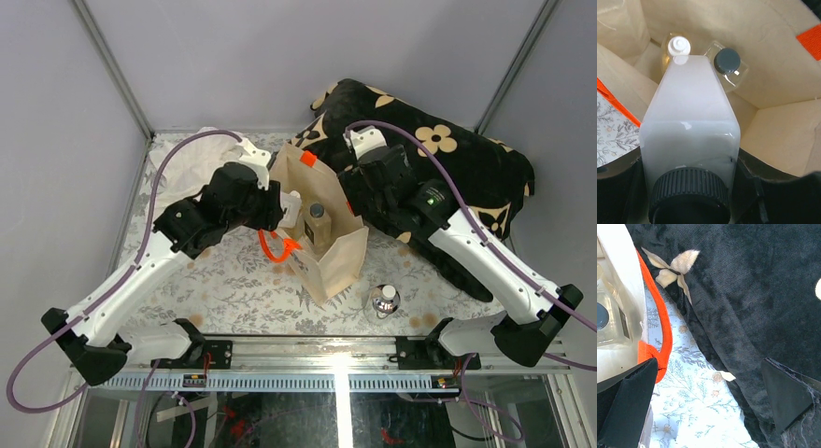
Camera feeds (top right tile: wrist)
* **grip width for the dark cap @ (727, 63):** 3.6 cm
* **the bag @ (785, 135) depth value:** 27.9 cm
